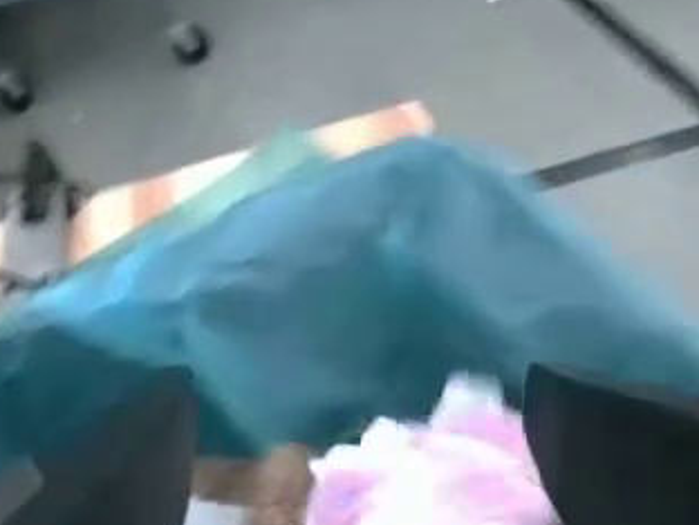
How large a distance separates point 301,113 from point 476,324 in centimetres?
187.8

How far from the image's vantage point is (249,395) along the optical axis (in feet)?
0.716

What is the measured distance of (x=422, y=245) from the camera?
216 millimetres

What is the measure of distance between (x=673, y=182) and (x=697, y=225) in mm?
135

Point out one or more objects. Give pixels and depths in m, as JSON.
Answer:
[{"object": "blue-green bag", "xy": [334, 317], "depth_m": 0.218}]

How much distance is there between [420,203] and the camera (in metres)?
0.219

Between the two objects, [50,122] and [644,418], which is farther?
[50,122]

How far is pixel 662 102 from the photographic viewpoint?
183.5 cm

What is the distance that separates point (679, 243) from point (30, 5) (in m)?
2.544

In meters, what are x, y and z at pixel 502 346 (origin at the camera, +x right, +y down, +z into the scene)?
(0.042, 0.023, 0.204)

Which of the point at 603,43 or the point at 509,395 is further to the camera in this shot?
the point at 603,43

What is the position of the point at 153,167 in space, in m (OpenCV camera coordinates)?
(-0.538, -0.260, 1.949)

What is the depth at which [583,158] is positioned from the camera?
1.727 metres

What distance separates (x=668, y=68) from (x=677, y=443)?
207.8 cm

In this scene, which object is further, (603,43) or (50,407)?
(603,43)

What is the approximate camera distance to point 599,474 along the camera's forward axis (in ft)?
0.287

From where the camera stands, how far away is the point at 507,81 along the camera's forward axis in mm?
1987

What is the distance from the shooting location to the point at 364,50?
2209 millimetres
